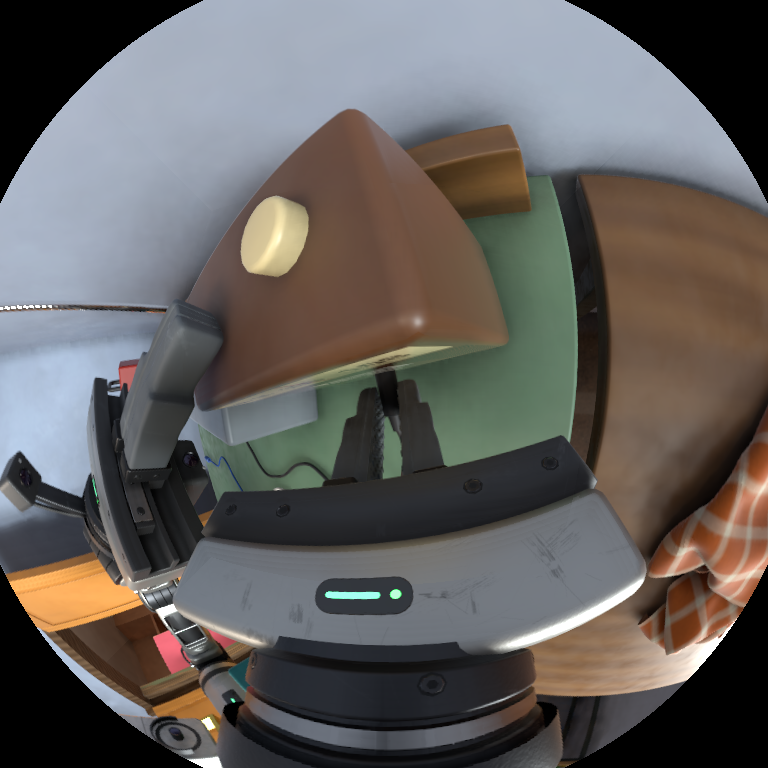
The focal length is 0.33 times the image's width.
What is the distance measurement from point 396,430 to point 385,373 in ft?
0.113

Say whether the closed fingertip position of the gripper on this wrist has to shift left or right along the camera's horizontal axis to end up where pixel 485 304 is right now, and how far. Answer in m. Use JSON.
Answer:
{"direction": "right", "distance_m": 0.034}

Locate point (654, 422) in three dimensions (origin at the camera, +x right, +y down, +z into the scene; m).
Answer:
(0.166, 0.024, 0.092)

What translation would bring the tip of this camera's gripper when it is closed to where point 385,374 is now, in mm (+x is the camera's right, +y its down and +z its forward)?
(-3, -14, -8)

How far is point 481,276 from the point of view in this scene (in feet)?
0.325

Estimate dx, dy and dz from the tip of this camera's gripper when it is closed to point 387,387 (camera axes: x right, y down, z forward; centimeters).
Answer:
(-0.2, -0.6, -0.7)

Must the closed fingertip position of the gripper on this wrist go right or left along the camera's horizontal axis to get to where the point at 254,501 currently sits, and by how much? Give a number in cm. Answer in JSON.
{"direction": "left", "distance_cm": 4.4}

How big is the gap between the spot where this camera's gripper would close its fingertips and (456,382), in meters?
0.048

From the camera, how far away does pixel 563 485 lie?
0.045 metres

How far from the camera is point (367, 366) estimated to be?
2.99 inches

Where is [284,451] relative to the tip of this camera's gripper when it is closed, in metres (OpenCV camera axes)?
(-0.131, 0.077, 0.149)

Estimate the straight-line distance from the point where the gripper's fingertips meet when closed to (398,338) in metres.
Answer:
0.111

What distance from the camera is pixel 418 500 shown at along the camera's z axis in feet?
0.182

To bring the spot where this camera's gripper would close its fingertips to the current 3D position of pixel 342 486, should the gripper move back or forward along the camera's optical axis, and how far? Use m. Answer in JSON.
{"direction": "back", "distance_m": 0.087}

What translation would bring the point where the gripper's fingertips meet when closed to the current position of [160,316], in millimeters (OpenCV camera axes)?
(-583, -183, 315)

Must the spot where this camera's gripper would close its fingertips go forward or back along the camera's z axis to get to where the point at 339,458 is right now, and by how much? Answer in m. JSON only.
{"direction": "back", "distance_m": 0.056}

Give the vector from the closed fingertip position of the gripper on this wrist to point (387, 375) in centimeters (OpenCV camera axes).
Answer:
(-0.2, -1.3, -0.7)

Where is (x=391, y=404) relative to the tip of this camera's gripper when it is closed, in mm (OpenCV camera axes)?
(0, 3, -7)
